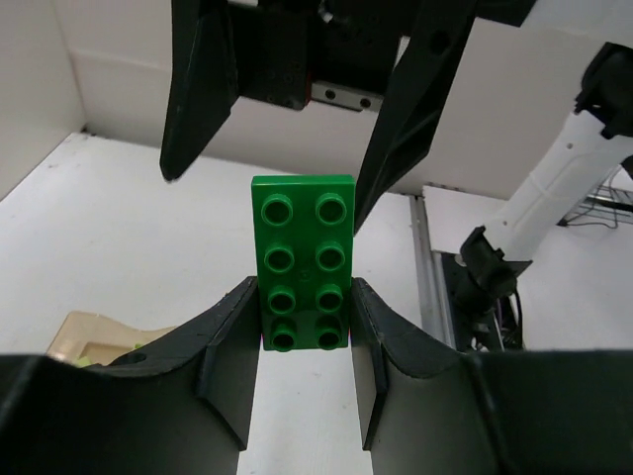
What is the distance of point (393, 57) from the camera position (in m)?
0.193

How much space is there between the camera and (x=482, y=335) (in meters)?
0.592

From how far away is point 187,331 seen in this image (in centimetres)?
9.3

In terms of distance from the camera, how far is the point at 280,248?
0.120 meters

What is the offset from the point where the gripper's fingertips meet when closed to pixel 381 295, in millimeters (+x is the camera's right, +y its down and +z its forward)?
(106, 68, 476)

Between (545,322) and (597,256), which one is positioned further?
(597,256)

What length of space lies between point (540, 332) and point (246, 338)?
64.7cm

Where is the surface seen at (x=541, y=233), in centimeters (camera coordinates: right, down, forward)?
(27.7, -1.3, 47.8)

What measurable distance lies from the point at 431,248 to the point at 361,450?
37.8 centimetres

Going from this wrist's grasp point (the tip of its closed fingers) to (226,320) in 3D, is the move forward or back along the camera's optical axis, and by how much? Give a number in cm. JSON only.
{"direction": "back", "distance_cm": 4.9}

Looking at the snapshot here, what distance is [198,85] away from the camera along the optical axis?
170 millimetres

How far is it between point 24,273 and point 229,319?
0.592 m

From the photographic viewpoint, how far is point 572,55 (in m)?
0.633

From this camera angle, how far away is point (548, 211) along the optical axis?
17.82 inches

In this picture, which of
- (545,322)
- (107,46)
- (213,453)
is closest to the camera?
(213,453)

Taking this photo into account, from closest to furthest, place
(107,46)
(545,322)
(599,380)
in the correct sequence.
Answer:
1. (599,380)
2. (545,322)
3. (107,46)

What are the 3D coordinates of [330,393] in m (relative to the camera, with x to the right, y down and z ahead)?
(0.015, 0.195, 0.502)

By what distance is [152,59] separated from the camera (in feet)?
2.323

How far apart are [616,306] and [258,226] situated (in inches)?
31.99

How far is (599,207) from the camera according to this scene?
911 millimetres

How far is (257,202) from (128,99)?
797 millimetres

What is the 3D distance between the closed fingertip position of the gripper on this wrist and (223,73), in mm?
114

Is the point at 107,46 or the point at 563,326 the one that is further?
the point at 107,46

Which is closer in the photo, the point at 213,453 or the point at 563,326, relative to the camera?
the point at 213,453

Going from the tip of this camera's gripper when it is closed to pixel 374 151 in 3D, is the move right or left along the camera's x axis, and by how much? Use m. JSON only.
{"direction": "right", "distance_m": 0.028}

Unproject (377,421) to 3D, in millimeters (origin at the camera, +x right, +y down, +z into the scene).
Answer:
(12, 37, 81)

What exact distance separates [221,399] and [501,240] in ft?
1.633
